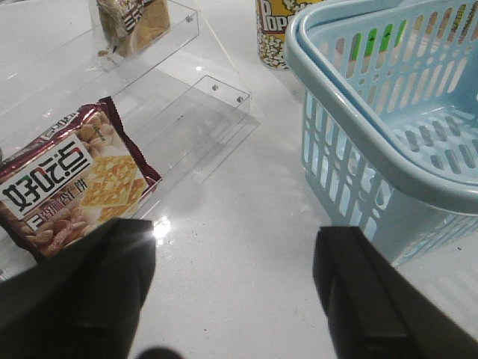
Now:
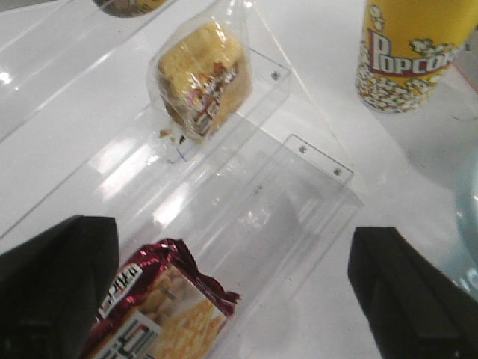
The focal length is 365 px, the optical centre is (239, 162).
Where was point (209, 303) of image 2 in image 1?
[133, 161]
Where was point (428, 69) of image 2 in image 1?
hidden
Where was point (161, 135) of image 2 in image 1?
[99, 55]
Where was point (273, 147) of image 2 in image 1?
[194, 92]
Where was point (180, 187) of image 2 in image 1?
hidden
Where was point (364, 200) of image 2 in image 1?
[261, 122]
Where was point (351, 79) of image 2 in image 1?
[255, 51]
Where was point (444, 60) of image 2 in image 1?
hidden
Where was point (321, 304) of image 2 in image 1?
[224, 184]
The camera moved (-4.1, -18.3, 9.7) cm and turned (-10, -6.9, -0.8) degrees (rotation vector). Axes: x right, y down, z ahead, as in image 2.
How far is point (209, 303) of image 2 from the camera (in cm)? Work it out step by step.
Match in image 1: (133, 161)
Lens distortion: small
Without the rotation = (133, 161) rotated by (10, 6.9, 0.8) degrees = (179, 96)
Parallax in y = 96 - 303 = -207 px
Pixels from centre = 96 - 162 = -66 px
Depth = (focal length × move down - pixels from centre × move ahead) / parallax = (365 × (-18.3) - (-66) × 9.7) / (-207) = (-6679.5 - (-640.2)) / (-207) = -6039.3 / (-207) = 29.2 cm
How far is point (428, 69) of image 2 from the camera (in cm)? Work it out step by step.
Match in image 1: hidden, so can't triangulate
Depth by eye ≈ 36.3 cm
